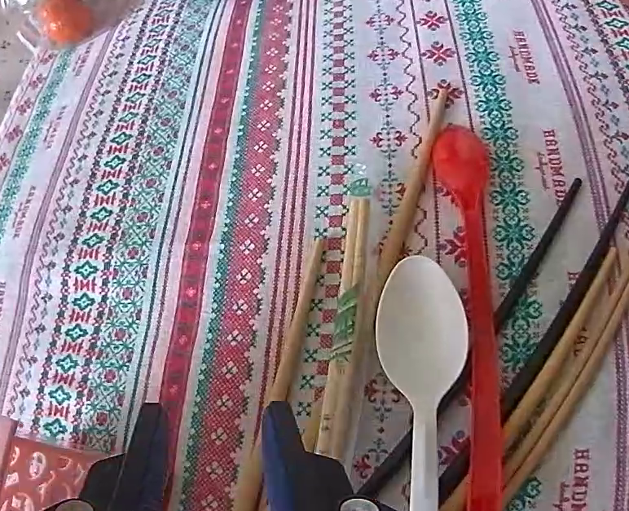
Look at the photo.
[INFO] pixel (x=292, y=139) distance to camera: 25.4 centimetres
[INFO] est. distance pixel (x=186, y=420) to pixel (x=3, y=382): 12.6 centimetres
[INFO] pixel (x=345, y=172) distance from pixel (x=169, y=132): 11.2 centimetres
